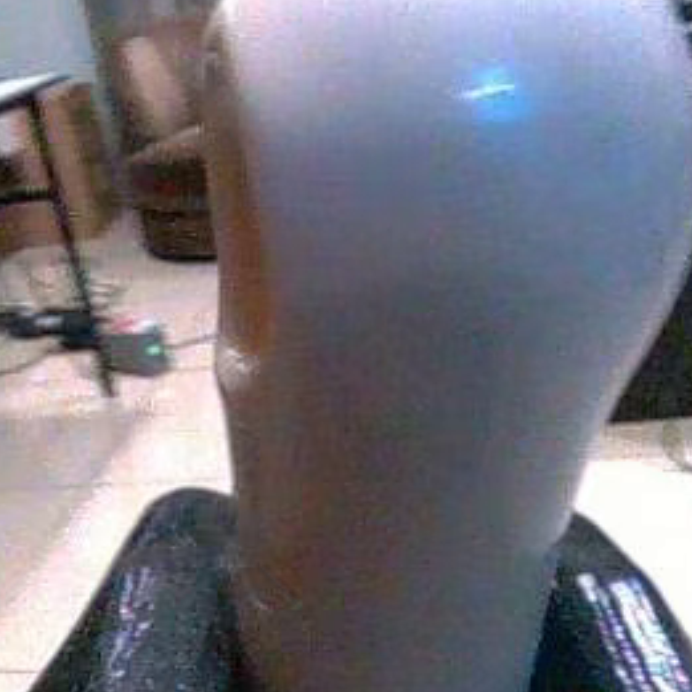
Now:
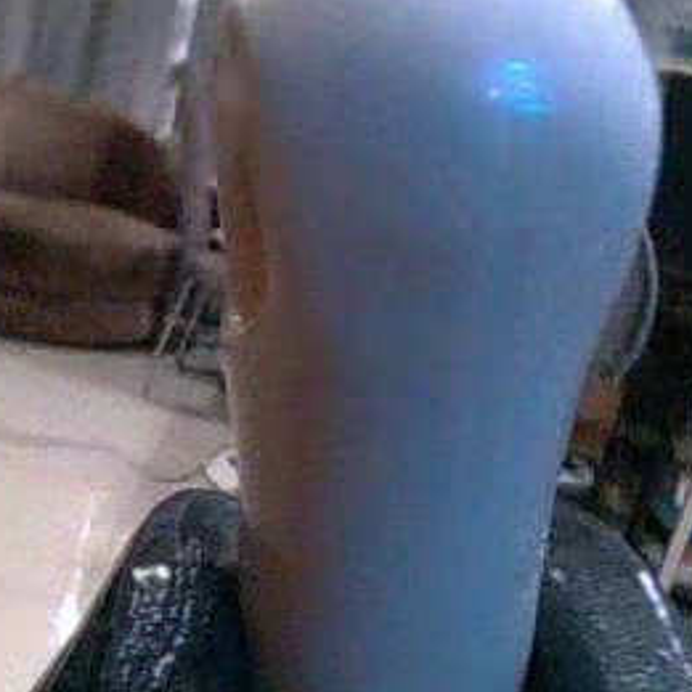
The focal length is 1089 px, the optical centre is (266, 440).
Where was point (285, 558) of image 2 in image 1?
on the gripper
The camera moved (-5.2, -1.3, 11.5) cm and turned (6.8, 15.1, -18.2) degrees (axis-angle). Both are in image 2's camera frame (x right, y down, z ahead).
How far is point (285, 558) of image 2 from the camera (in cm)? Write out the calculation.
Match in image 1: it moves with the camera, so can't triangulate
Estimated depth ≈ 6.5 cm
